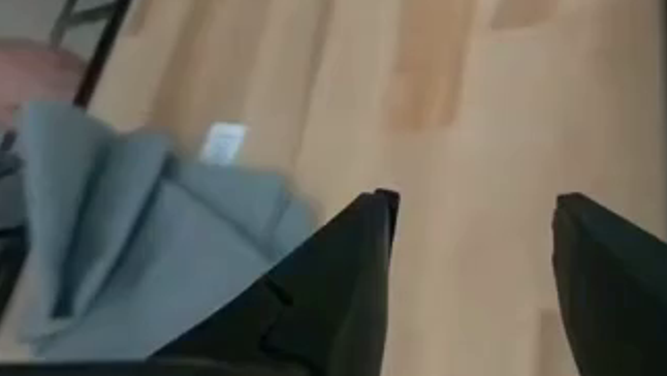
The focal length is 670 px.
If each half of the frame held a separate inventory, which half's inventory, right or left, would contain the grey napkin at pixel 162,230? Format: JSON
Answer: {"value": "left"}
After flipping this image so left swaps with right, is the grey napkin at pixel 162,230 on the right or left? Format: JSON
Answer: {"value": "right"}
